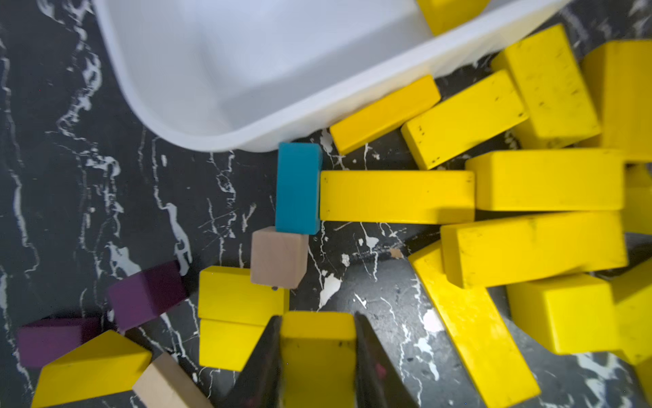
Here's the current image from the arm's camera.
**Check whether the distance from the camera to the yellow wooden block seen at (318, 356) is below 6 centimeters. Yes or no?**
no

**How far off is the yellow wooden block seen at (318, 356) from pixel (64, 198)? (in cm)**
Roughly 24.2 centimeters in a straight line.

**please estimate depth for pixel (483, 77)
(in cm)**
14.1 centimeters or so.

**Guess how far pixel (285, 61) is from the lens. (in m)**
About 0.156 meters from the camera.

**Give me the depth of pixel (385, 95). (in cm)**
12.1 centimeters.

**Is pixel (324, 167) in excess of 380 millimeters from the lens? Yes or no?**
no

